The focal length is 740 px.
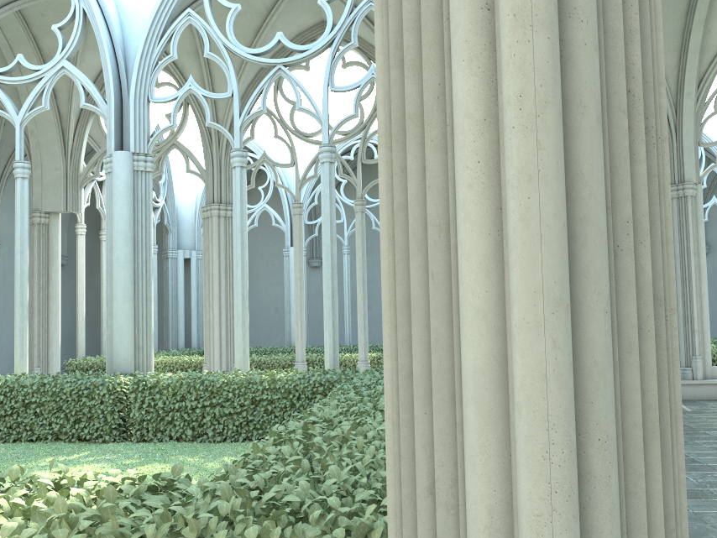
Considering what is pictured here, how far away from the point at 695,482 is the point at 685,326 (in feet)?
26.3

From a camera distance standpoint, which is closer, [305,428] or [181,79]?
[305,428]

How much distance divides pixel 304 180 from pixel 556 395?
14051mm

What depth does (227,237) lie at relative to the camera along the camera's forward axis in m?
15.3

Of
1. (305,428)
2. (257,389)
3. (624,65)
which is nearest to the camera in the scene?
(624,65)

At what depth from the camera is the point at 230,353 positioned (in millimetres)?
15116

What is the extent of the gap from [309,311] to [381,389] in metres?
21.2

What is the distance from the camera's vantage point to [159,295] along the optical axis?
28.5 m

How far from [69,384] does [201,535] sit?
790 cm

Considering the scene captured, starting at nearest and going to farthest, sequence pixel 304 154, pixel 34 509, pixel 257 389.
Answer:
pixel 34 509
pixel 257 389
pixel 304 154

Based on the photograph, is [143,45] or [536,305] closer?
[536,305]

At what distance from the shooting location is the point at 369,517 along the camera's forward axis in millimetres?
2362

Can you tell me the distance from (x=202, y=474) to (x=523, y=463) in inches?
241

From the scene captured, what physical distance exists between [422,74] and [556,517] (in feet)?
3.45

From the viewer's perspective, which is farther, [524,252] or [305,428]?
[305,428]

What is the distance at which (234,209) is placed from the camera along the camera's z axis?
10647 millimetres

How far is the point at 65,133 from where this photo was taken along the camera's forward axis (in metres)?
15.6

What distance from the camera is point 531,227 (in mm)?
1545

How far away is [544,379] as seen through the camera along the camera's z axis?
1518 millimetres

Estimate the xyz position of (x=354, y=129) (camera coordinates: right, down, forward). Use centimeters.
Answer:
(-8, -285, 1528)

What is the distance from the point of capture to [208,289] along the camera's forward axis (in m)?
15.2

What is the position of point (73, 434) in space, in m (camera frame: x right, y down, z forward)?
(-3.74, 2.17, 9.67)

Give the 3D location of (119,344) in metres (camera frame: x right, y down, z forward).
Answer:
(-3.34, 1.06, 10.34)
